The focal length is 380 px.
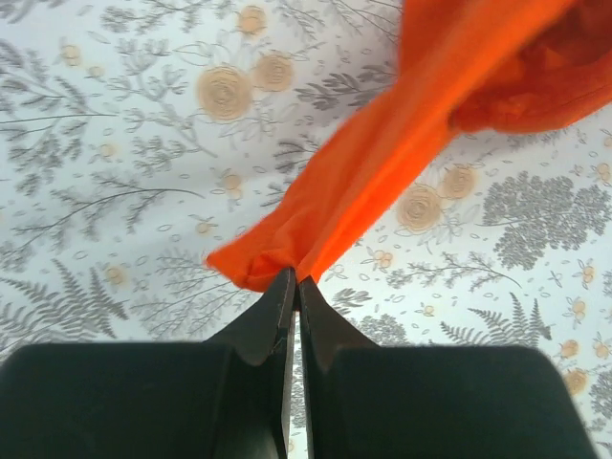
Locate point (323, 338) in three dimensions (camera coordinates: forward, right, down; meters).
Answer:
(0.081, 0.005, 0.023)

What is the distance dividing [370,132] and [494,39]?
0.093 meters

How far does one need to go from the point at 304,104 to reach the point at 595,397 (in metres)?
0.416

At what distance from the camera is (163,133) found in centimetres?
27.7

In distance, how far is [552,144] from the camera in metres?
0.323

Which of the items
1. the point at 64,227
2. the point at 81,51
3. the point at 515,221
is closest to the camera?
the point at 81,51

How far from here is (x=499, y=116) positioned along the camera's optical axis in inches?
11.59

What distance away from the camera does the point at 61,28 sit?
0.255 m

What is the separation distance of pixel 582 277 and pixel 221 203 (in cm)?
34.4

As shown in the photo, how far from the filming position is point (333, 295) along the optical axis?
32.1 cm

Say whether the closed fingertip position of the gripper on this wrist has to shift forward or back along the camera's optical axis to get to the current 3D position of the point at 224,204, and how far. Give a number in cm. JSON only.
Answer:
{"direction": "forward", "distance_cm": 14.4}

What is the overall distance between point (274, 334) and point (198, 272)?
230 millimetres

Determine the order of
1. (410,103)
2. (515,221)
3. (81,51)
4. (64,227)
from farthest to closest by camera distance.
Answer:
(515,221)
(64,227)
(81,51)
(410,103)

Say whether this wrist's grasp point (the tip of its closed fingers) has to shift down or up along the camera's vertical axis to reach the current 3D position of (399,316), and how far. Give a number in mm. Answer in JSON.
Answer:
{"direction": "down", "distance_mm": 56}

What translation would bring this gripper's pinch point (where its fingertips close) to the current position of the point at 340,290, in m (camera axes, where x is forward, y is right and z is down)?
(0.172, 0.038, 0.031)

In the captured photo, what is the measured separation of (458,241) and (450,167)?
65 mm

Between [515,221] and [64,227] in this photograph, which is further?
[515,221]

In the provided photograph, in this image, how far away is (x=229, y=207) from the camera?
11.59 inches

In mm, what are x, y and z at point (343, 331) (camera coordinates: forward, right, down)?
(85, 10, 22)

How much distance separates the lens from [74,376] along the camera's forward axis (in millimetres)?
31

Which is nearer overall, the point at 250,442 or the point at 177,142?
the point at 250,442

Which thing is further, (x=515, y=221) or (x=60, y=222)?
(x=515, y=221)

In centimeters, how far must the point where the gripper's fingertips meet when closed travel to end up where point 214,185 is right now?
16.3

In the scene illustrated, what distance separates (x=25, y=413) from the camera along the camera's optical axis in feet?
0.096

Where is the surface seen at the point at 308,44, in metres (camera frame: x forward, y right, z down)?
(0.280, 0.007, -0.141)

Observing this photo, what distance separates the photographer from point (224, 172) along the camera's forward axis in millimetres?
289
